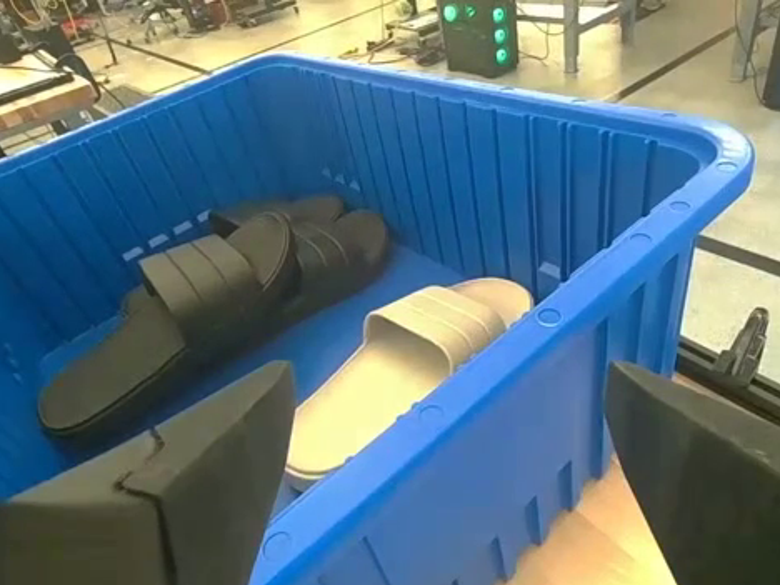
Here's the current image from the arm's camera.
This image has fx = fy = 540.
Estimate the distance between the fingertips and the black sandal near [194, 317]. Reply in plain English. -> The Euclidean distance from the gripper fingertips to the black sandal near [194, 317] is 39.8 centimeters.
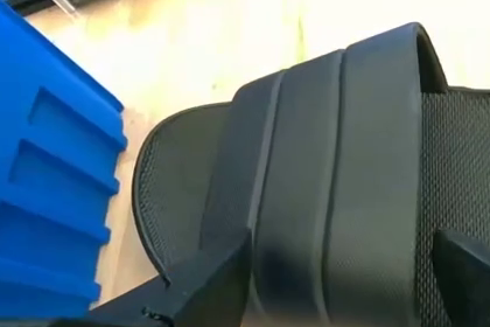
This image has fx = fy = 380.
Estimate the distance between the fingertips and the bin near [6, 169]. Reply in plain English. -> The Euclidean distance from the gripper fingertips to the bin near [6, 169] is 15.4 centimeters.
